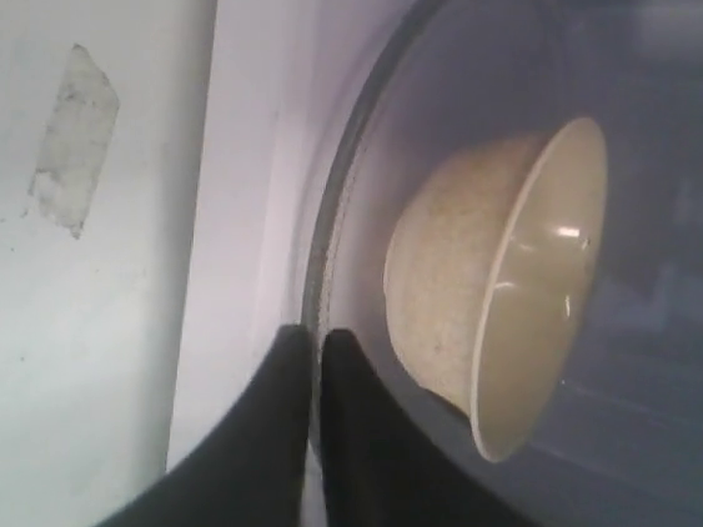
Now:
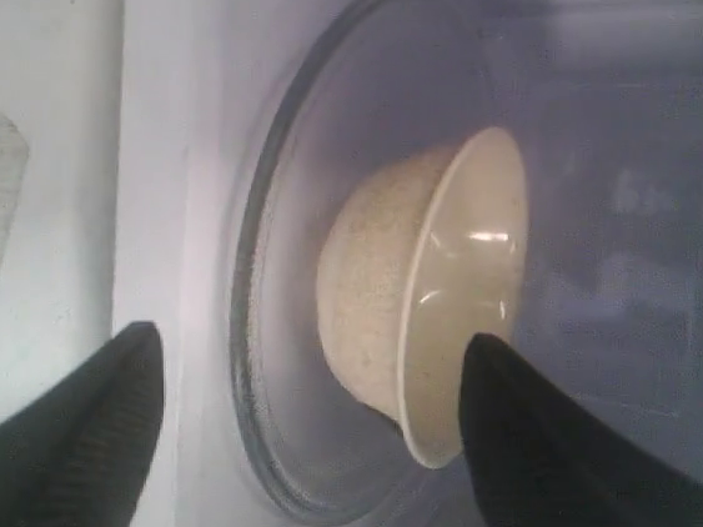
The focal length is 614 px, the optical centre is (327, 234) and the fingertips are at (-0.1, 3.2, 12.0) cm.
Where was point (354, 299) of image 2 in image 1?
[429, 283]
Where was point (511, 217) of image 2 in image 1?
[586, 213]
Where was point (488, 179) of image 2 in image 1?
[571, 170]
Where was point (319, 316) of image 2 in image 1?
[388, 298]
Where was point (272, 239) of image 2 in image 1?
[348, 216]
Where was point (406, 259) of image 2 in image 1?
[489, 247]
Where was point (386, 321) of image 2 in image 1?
[463, 309]
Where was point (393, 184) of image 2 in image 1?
[478, 168]
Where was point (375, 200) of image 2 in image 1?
[457, 183]
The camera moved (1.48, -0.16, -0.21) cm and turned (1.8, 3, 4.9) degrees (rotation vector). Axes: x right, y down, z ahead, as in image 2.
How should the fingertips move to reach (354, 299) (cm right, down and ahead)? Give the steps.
Same point in image 1: (429, 283)
Lens distortion: small
Without the rotation = (429, 283) rotated by (-1.8, -3, -4.9) degrees = (401, 295)
Parallax in x = 401 - 354 = 47 px
Pixels from centre = 401 - 327 = 74 px
Depth = (focal length * move right - pixels from centre * move ahead) / parallax = (614 * 1.48 - 74 * (-0.21)) / 47 = (908.72 - (-15.54)) / 47 = 924.26 / 47 = 19.7 cm
Right of the camera = (x - centre x) * depth / focal length = (354 - 327) * 19.7 / 614 = 0.9 cm
Down from the camera = (y - centre y) * depth / focal length = (299 - 234) * 19.7 / 614 = 2.1 cm
From the fingertips = (right, down, depth) - fingertips = (0.9, 2.1, 19.7) - (-0.1, 3.2, 12.0) = (1.0, -1.1, 7.7) cm
Between the fingers? no
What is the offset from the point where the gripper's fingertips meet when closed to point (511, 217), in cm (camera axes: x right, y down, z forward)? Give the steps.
Same point in image 1: (586, 213)
Lens distortion: small
Without the rotation = (586, 213) rotated by (-1.8, -3, -4.9) degrees = (547, 212)
Parallax in x = 547 - 511 = 36 px
Pixels from centre = 547 - 327 = 220 px
Depth = (focal length * move right - pixels from centre * move ahead) / parallax = (614 * 1.48 - 220 * (-0.21)) / 36 = (908.72 - (-46.2)) / 36 = 954.92 / 36 = 26.5 cm
Right of the camera = (x - centre x) * depth / focal length = (511 - 327) * 26.5 / 614 = 7.9 cm
Down from the camera = (y - centre y) * depth / focal length = (217 - 234) * 26.5 / 614 = -0.7 cm
From the fingertips = (right, down, depth) - fingertips = (7.9, -0.7, 26.5) - (-0.1, 3.2, 12.0) = (8.0, -3.9, 14.5) cm
Between the fingers? no
